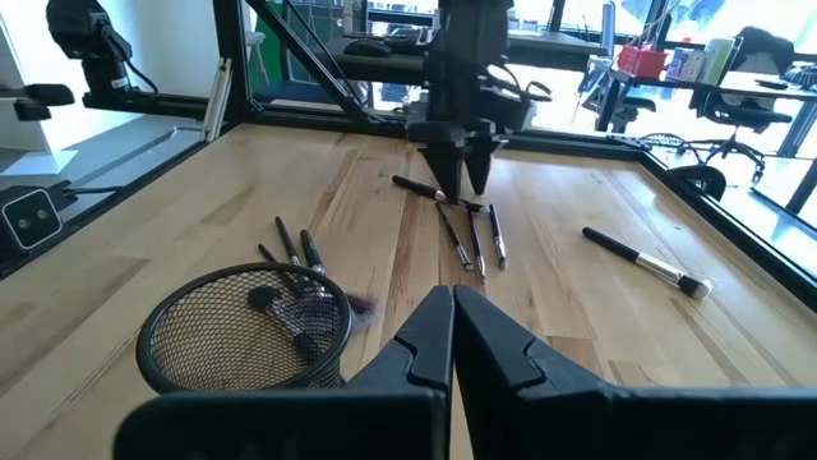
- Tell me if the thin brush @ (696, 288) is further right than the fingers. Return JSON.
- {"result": true}
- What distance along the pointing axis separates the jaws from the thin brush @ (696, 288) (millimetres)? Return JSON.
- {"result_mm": 253}
